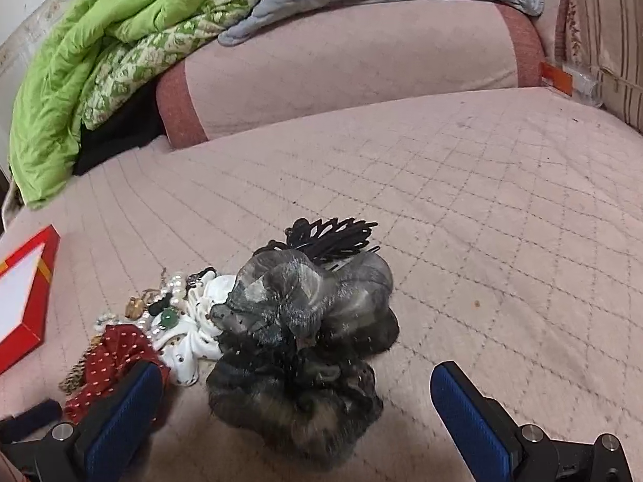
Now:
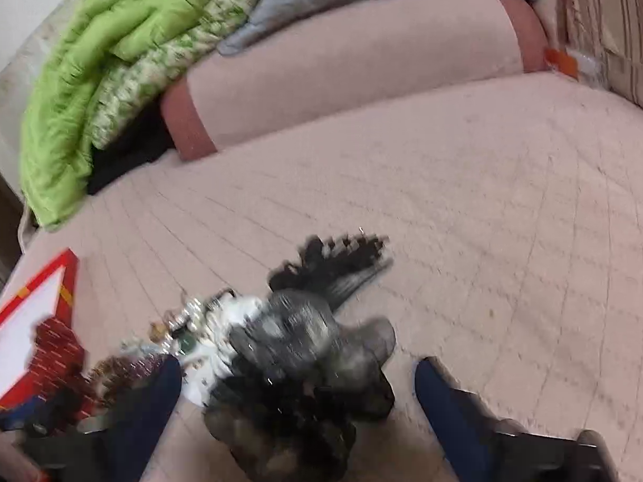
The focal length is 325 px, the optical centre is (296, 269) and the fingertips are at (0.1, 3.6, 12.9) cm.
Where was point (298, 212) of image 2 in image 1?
[286, 200]
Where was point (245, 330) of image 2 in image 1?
[227, 305]
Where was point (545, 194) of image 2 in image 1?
[533, 197]
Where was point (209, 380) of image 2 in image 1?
[185, 357]
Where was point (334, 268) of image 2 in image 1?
[320, 253]
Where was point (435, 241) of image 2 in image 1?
[423, 234]
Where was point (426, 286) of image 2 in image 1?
[412, 275]
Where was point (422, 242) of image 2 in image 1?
[409, 234]
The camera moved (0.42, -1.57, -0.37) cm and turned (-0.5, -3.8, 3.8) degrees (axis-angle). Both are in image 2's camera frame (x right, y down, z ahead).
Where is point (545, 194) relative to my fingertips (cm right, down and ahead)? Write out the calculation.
In image 1: (533, 197)
Lens distortion: too large to triangulate
Estimated depth ~ 22.4 cm
Right of the camera ~ 22.4 cm
Down from the camera ~ -6.8 cm
From the fingertips = (right, down, depth) - fingertips = (22.4, -6.8, 22.4) - (0.1, 3.6, 12.9) = (22.3, -10.4, 9.5) cm
Between the fingers? no
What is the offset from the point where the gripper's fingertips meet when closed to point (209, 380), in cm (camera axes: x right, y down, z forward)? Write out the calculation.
In image 1: (185, 357)
Lens distortion: too large to triangulate
Estimated depth ~ 19.9 cm
Right of the camera ~ -5.7 cm
Down from the camera ~ 7.3 cm
From the fingertips = (right, down, depth) - fingertips = (-5.7, 7.3, 19.9) - (0.1, 3.6, 12.9) = (-5.8, 3.7, 7.0) cm
Between the fingers? no
